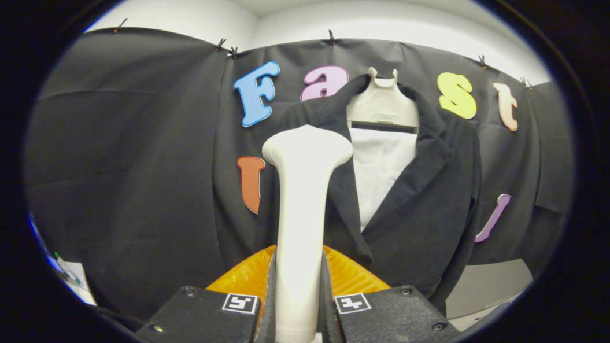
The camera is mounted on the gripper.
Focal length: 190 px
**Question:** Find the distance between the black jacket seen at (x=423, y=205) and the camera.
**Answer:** 245 millimeters

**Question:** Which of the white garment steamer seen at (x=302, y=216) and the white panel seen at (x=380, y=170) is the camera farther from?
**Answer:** The white panel

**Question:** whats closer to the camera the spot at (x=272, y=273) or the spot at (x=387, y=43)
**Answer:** The spot at (x=272, y=273)

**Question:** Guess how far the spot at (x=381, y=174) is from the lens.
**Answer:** 279 millimeters

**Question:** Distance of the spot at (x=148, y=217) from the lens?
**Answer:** 558 millimeters

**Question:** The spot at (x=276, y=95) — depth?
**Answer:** 806 millimeters

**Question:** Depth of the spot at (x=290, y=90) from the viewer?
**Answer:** 785 millimeters

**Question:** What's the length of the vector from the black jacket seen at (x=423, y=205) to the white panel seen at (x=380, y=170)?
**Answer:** 98 millimeters

